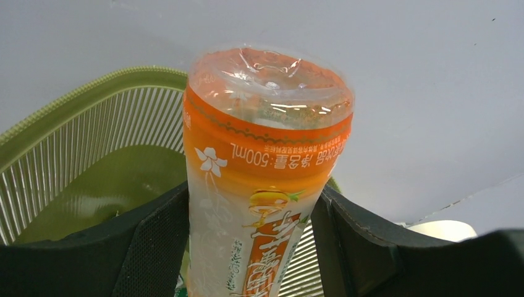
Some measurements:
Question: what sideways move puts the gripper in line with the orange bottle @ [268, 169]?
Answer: Right: 0.3 inches.

